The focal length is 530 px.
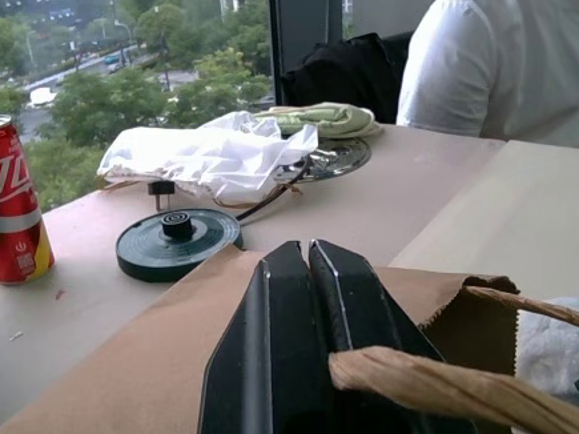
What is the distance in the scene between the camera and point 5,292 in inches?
17.74

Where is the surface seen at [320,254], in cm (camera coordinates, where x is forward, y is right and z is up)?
(8.6, 0.5, -0.6)

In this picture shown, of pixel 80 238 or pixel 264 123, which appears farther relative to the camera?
pixel 264 123

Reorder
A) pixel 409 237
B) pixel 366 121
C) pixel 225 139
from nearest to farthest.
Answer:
pixel 409 237 → pixel 225 139 → pixel 366 121

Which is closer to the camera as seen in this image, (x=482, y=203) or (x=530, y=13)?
(x=482, y=203)

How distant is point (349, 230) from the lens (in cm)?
51.3

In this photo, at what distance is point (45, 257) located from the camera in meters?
0.472

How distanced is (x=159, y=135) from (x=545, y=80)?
626 millimetres

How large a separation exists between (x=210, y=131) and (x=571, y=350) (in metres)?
0.472

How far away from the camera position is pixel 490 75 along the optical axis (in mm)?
869

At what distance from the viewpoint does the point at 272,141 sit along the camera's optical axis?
0.598 m

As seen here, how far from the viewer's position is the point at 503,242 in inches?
18.71

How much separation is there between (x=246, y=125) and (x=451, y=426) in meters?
0.659

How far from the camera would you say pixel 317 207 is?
56.4cm

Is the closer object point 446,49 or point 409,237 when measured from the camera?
point 409,237

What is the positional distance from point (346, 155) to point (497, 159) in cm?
18.9

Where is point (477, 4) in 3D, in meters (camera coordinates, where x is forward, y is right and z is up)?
(0.851, 0.296, 0.336)

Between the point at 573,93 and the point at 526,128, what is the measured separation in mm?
86

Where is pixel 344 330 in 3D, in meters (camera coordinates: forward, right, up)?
(0.065, 0.007, -0.014)

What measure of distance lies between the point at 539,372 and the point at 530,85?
0.733 metres

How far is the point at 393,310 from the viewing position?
71mm

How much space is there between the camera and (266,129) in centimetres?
69.4

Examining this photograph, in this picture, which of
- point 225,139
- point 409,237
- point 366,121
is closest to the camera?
point 409,237
